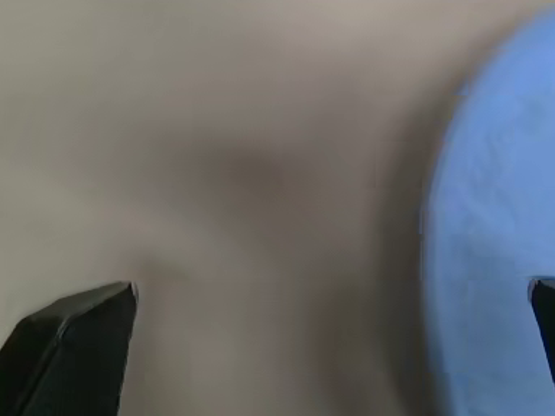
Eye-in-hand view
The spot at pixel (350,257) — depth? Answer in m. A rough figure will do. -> approximately 0.14 m
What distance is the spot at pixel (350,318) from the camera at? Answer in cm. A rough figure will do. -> approximately 13 cm
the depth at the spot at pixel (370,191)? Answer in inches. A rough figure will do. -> approximately 6 in
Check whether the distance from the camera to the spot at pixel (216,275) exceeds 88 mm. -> yes
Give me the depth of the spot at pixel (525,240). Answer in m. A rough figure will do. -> approximately 0.14 m
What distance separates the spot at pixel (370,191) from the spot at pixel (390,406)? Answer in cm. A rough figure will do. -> approximately 5 cm
